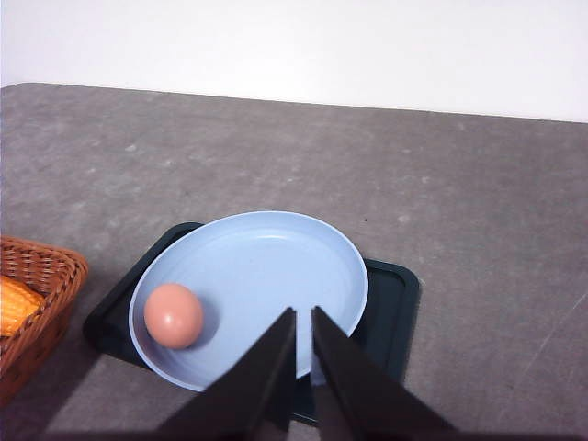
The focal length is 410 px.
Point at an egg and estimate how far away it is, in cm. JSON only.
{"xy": [175, 317], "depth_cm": 31.7}
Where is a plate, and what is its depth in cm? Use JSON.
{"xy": [255, 264], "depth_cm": 40.2}
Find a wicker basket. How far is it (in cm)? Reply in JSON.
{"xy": [56, 271], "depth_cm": 35.1}
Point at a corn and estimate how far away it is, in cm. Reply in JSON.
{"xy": [19, 300], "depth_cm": 32.9}
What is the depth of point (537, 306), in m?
0.360
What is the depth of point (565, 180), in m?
0.501
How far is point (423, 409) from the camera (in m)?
0.072
